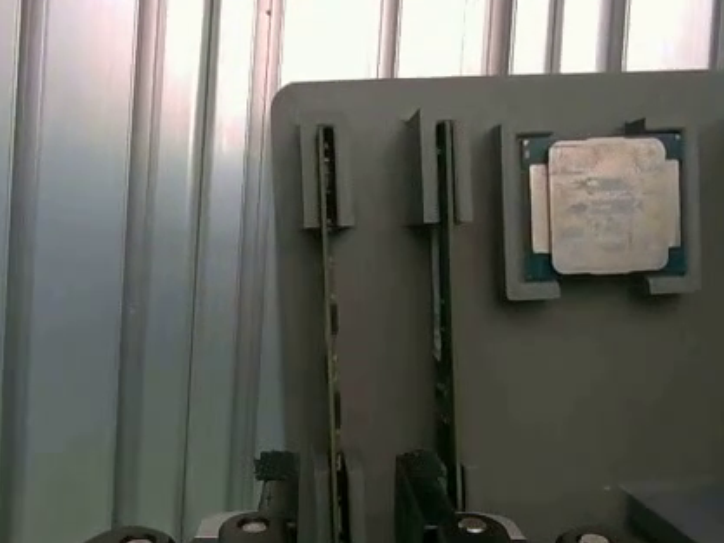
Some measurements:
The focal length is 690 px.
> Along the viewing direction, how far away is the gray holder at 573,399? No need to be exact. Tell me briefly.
Somewhere near 24 centimetres.
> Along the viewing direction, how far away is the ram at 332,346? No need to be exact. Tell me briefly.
Somewhere near 21 centimetres.
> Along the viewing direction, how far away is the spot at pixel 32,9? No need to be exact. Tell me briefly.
Somewhere near 22 centimetres.
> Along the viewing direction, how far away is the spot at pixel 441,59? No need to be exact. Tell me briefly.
Somewhere near 24 centimetres.
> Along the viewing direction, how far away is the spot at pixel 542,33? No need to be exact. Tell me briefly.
Somewhere near 24 centimetres.
